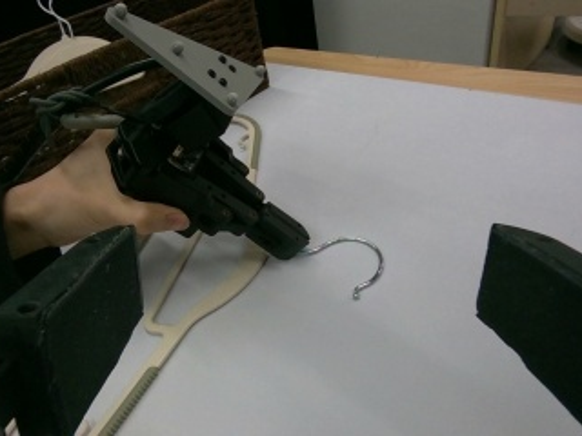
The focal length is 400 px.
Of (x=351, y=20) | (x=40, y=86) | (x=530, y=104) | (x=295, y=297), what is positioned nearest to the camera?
(x=295, y=297)

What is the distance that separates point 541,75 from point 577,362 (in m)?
0.460

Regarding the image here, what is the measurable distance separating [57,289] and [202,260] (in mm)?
236

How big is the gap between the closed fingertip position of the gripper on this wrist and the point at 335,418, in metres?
0.127

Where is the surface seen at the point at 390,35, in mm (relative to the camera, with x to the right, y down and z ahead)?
(374, -693, 1507)

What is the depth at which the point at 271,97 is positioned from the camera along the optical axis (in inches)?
19.40

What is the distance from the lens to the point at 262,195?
0.276 m

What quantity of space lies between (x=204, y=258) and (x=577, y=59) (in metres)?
1.901

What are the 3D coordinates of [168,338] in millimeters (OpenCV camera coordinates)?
(-79, 77, 249)

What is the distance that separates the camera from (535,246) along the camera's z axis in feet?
0.280

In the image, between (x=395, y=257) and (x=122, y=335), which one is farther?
(x=395, y=257)

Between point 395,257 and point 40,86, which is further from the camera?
point 40,86

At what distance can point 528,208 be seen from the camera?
275mm

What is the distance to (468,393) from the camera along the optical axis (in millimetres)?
194

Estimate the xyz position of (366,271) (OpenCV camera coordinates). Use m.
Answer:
(0.049, 0.035, 0.261)

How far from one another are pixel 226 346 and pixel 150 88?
289 millimetres

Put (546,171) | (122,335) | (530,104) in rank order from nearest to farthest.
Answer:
(122,335), (546,171), (530,104)

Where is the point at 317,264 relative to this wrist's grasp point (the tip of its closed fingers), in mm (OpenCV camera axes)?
(14, 26, 162)

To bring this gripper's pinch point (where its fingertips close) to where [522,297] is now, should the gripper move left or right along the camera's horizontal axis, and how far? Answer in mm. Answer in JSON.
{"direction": "right", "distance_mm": 46}

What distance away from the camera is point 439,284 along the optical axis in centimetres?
24.3

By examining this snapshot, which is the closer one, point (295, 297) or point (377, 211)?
point (295, 297)

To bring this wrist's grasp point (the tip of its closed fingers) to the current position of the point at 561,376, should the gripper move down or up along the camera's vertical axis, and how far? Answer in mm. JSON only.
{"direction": "down", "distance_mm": 24}

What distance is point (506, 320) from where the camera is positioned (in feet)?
0.302

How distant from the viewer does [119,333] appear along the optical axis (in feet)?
0.269

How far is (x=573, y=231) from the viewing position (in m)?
0.252

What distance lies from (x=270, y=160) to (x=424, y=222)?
16.4cm

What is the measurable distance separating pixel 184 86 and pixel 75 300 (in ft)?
0.541
